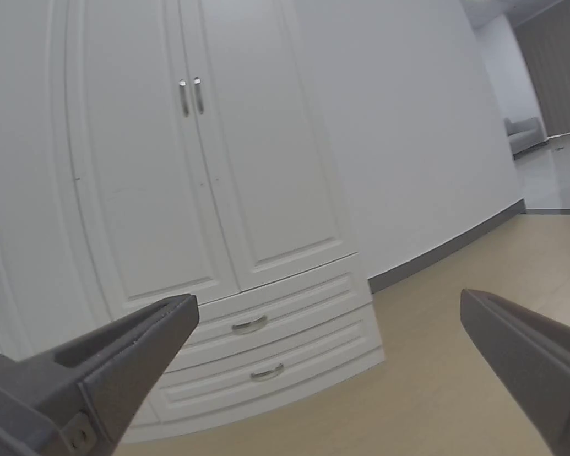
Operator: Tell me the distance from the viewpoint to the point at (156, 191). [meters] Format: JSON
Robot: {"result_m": 0.804}
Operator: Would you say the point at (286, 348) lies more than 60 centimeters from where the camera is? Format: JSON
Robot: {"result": true}
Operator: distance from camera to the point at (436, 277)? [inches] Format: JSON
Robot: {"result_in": 58.7}
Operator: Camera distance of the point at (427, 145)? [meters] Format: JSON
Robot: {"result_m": 1.554}
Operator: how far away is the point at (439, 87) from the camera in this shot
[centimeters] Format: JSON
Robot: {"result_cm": 153.7}
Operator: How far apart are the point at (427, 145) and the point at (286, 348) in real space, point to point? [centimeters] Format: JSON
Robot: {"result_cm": 138.0}
